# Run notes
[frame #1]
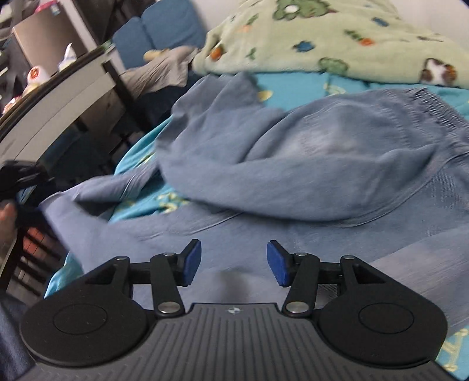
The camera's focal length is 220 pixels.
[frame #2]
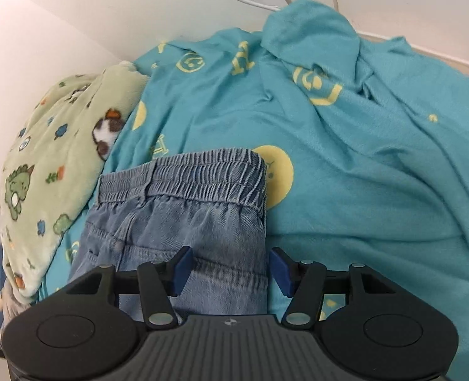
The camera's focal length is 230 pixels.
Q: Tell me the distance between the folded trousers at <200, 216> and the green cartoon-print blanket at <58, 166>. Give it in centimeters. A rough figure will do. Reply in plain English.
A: Somewhere around 53 centimeters.
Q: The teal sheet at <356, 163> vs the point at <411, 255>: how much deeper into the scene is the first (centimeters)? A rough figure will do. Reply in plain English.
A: Looks like 4 centimeters.
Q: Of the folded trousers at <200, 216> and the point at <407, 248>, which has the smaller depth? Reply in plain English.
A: The point at <407, 248> is in front.
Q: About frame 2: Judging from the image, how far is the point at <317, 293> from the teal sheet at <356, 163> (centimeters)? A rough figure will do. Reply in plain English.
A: 11 centimeters or so.
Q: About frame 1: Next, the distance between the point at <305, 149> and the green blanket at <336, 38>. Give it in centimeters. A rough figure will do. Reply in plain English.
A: I'd say 41 centimeters.
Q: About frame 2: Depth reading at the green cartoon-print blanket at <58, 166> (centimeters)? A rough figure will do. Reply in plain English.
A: It's about 47 centimeters away.
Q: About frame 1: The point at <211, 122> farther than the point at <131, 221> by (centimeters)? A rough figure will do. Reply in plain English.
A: The point at <211, 122> sits 12 centimeters further back.
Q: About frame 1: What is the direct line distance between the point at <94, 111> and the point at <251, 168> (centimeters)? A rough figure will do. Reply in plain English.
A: approx 129 centimeters
